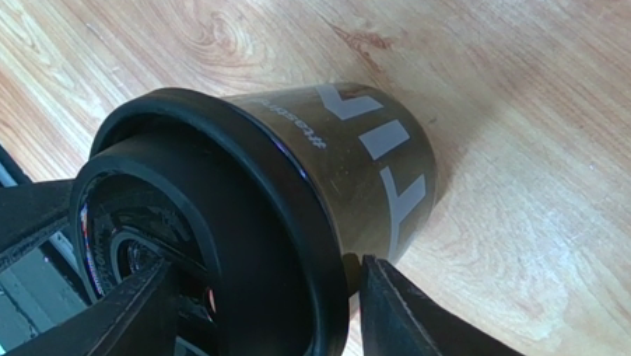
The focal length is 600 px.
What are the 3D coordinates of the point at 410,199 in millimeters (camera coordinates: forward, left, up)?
(191, -29, -7)

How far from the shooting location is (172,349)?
139mm

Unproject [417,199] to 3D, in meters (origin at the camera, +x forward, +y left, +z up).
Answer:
(0.197, -0.032, -0.007)

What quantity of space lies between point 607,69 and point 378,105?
6.7cm

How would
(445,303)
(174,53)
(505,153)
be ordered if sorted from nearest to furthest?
(505,153), (445,303), (174,53)

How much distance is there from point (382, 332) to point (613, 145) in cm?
11.8

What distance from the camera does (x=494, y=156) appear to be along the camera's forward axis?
20.9 centimetres

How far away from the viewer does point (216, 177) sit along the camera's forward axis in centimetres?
13.0

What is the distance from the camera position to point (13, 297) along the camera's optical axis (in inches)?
15.71

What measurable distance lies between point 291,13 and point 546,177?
0.109 m

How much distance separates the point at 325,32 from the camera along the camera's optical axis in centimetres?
22.8

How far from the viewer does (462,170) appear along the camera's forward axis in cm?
21.6

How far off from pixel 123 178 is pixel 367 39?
0.114 m

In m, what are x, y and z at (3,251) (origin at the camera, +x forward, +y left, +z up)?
(0.154, 0.084, -0.020)

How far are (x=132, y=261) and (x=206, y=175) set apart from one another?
0.117 feet

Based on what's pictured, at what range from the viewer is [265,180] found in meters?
0.130

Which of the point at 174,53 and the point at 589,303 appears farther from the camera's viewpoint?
the point at 174,53

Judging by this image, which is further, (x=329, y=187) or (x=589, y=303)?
(x=589, y=303)

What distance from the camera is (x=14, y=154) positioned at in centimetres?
35.7

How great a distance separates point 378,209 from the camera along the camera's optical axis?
168 millimetres

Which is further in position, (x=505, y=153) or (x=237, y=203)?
(x=505, y=153)

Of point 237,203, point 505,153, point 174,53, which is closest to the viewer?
point 237,203
